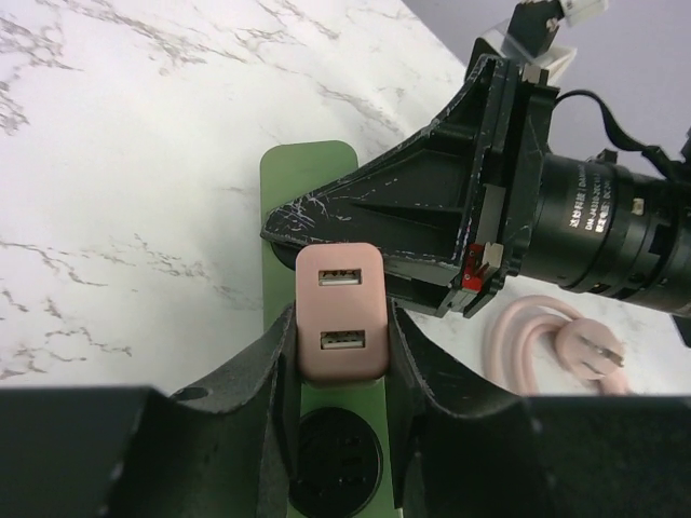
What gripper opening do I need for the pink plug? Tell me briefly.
The true width of the pink plug is 2.6cm.
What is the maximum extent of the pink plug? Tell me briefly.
End to end, the pink plug spans about 4.0cm.
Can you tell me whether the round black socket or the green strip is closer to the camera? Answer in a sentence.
Depth-wise, of the round black socket and the green strip, the nearer is the round black socket.
